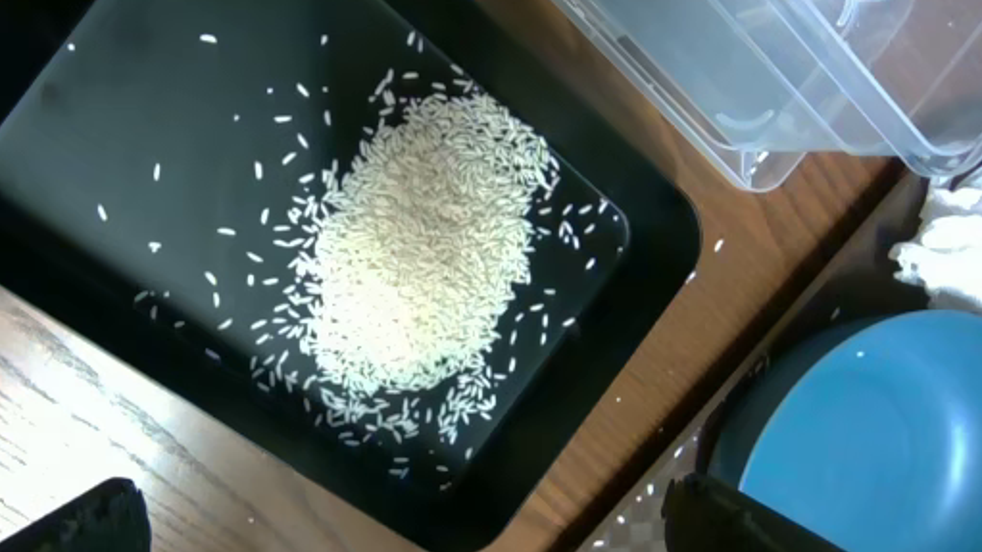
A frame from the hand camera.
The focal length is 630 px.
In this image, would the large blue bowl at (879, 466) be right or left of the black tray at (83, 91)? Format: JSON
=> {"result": "right"}
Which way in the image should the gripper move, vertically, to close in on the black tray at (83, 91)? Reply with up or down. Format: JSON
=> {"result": "up"}
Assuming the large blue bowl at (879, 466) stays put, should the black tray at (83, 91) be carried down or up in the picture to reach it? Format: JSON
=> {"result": "down"}
